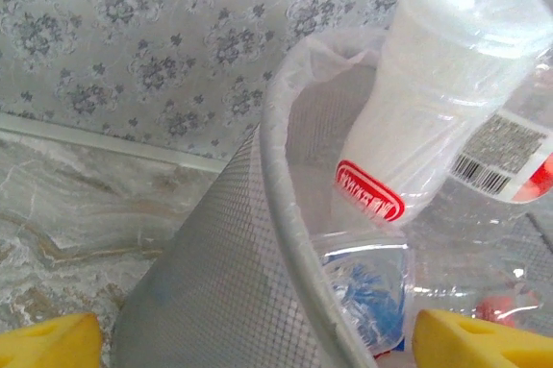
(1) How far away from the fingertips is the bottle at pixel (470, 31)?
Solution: Approximately 11.6 cm.
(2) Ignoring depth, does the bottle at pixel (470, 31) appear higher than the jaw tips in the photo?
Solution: Yes.
